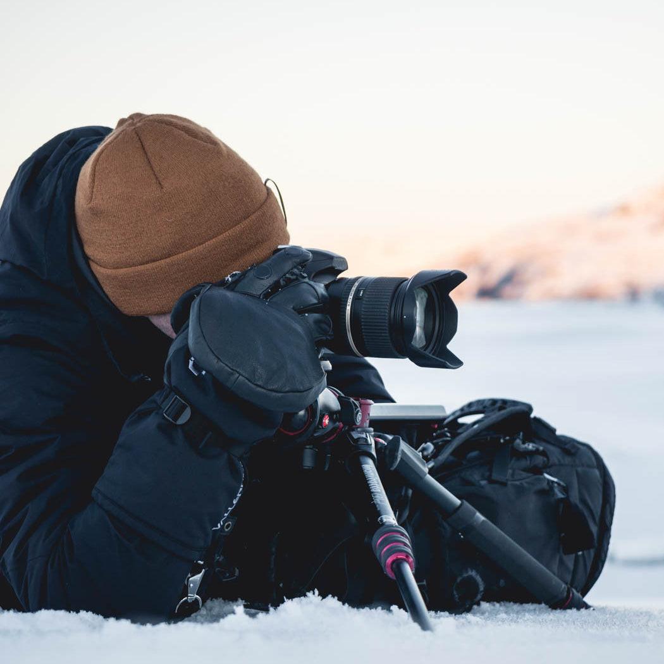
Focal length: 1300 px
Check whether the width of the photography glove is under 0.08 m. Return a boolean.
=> false
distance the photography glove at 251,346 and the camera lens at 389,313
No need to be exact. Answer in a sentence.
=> The distance from the photography glove at 251,346 to the camera lens at 389,313 is 0.2 m.
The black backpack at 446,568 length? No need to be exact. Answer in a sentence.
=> Physically, the black backpack at 446,568 is about 0.5 m in length.
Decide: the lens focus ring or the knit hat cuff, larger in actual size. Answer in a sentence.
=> In the comparison of the lens focus ring and the knit hat cuff, the larger is the knit hat cuff.
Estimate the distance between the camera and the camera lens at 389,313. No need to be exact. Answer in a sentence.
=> The scene depth at the camera lens at 389,313 is 1.3 m.
